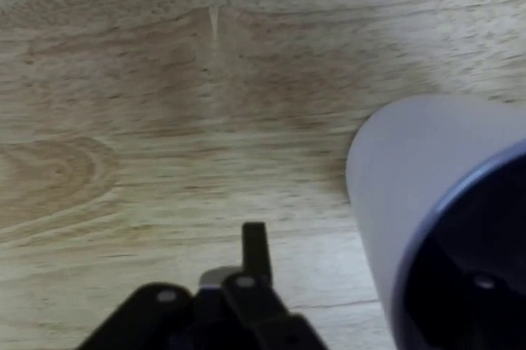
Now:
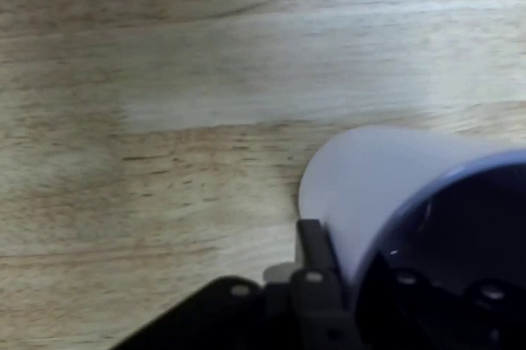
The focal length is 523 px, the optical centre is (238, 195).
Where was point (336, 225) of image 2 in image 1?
moved
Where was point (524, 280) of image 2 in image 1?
moved
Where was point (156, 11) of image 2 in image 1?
out of view
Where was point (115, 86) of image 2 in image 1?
out of view
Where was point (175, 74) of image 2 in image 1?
out of view
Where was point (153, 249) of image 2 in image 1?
[460, 1]
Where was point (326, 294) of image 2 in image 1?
on the gripper
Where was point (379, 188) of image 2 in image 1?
moved
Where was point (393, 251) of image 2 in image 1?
moved
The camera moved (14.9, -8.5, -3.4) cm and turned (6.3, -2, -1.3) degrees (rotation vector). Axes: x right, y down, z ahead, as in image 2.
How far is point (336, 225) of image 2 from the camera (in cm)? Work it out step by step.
In image 1: it moved, so can't triangulate
Depth by eye: about 16.0 cm
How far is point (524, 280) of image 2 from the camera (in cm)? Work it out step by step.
In image 1: it moved, so can't triangulate
Depth by eye: about 18.4 cm
